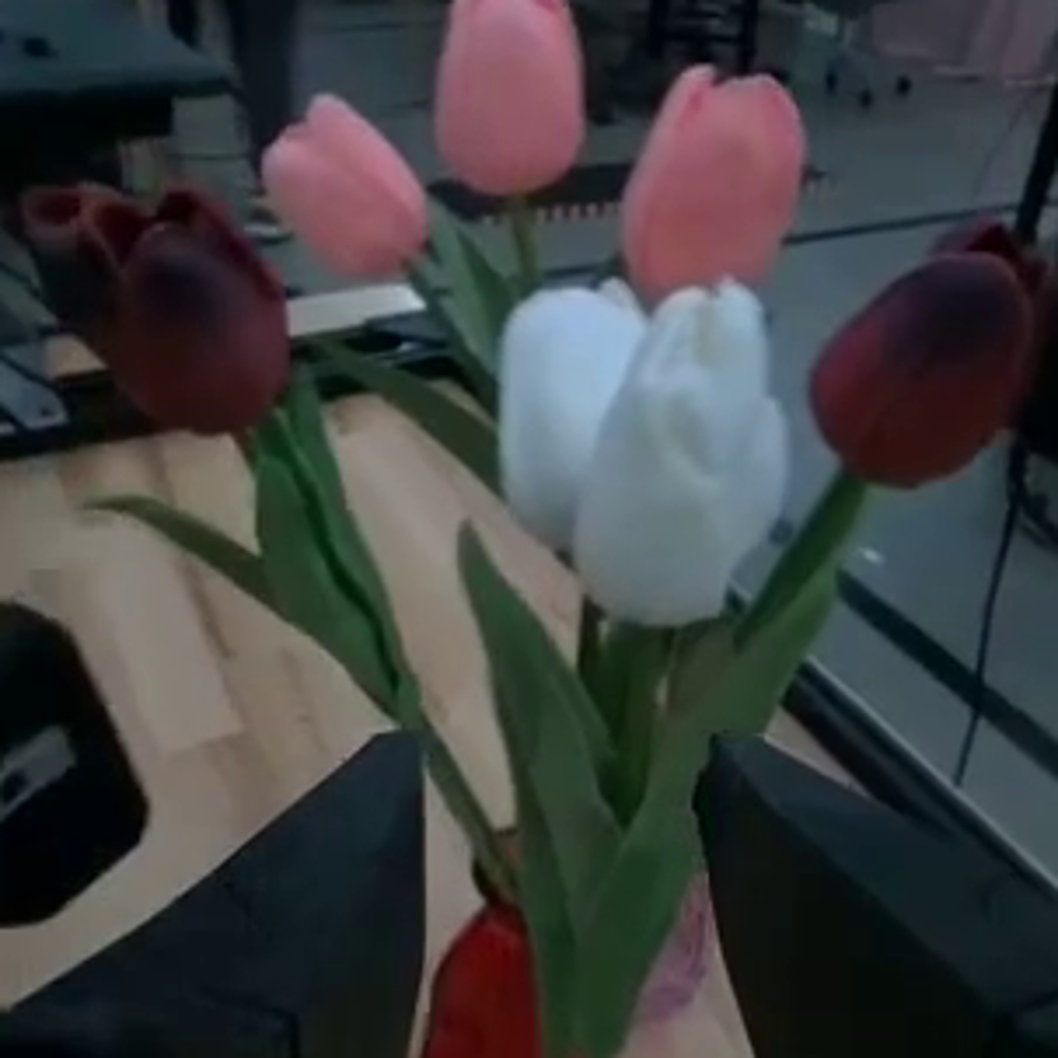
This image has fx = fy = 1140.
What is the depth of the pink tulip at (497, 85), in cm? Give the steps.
Actual size ≈ 3.3 cm
Endpoints: (438, 85), (581, 85)
Size in the image = 581 - 438 = 143 px
Depth = focal length * actual size / size in the image = 1140 * 3.3 / 143 = 26.3 cm
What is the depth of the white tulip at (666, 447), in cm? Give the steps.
Actual size ≈ 2.9 cm
Endpoints: (601, 426), (783, 487)
Size in the image = sqrt((783 - 601)^2 + (487 - 426)^2) = 192 px
Depth = focal length * actual size / size in the image = 1140 * 2.9 / 192 = 17.2 cm
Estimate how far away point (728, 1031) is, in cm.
42.5
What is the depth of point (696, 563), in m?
0.167
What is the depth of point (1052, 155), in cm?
293.9
